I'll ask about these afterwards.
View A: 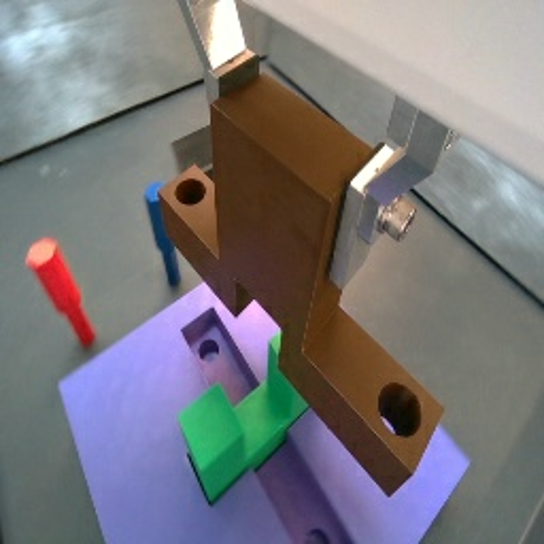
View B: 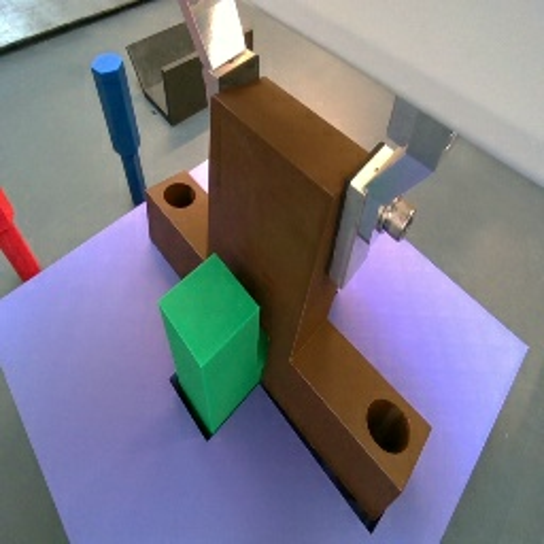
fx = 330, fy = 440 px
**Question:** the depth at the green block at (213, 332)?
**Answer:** 13.0 centimeters

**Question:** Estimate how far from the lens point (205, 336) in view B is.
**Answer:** 12.9 centimeters

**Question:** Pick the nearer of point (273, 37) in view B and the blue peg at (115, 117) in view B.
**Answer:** The blue peg at (115, 117) in view B

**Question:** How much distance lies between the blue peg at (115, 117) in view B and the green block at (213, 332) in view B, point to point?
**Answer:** 18.8 centimeters

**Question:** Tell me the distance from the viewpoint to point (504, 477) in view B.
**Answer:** 21.5 centimeters

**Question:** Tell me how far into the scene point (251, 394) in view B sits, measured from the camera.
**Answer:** 17.7 centimeters

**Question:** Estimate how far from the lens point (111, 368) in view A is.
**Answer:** 27.4 centimeters

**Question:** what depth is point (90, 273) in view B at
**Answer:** 20.7 centimeters

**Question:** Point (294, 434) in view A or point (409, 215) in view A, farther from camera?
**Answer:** Point (294, 434) in view A

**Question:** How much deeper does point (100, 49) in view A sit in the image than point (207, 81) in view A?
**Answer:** 38.9 centimeters

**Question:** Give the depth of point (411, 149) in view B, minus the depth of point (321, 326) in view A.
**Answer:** -8.2 centimeters

